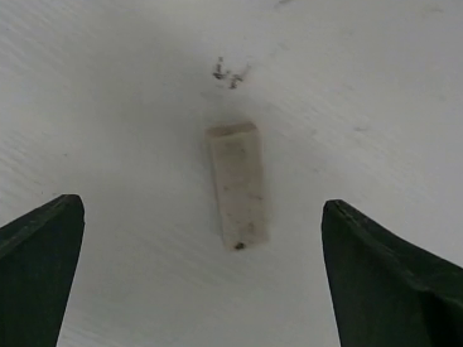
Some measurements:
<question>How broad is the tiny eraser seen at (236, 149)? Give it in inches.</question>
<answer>0.8 in</answer>
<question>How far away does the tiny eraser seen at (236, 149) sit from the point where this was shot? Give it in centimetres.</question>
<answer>20.5 cm</answer>
